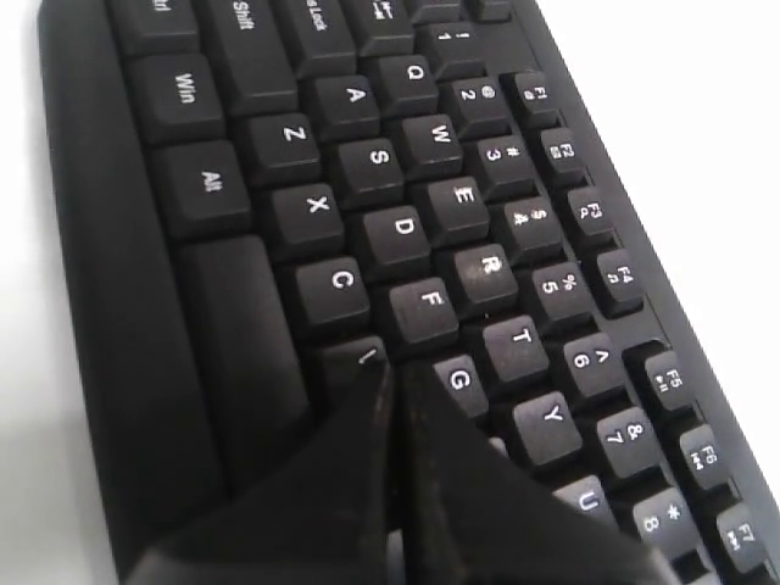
Moving forward 4cm along where it's aimed, does the hand stay short of the keyboard at pixel 372,295? Answer: Nope.
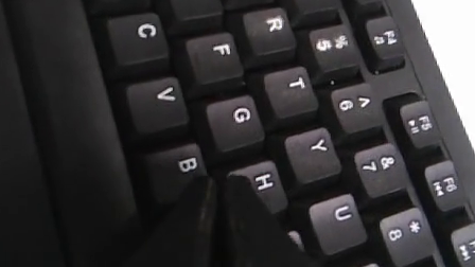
Moving forward 9cm along where it's aimed, does the hand stay short of the keyboard at pixel 145,27? Answer: Nope.
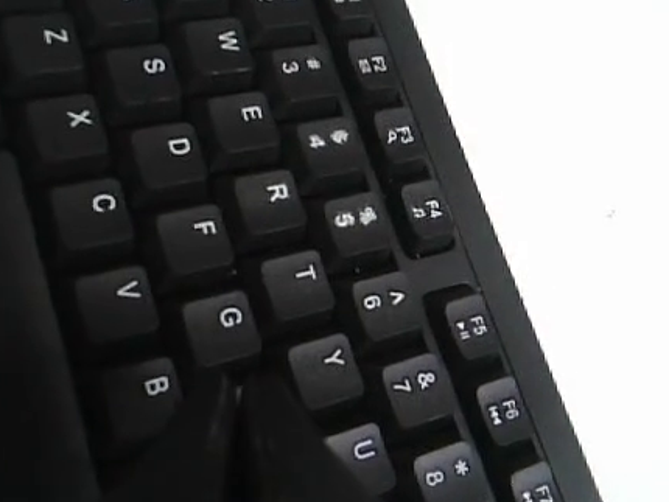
Moving forward 4cm along where it's aimed, does the hand stay short of the keyboard at pixel 115,154? Answer: Yep.
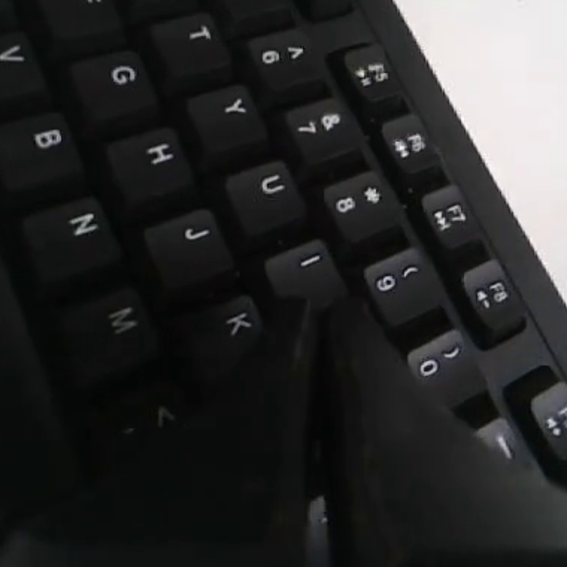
Moving forward 2cm along where it's aimed, does the hand stay short of the keyboard at pixel 143,112? Answer: Yep.
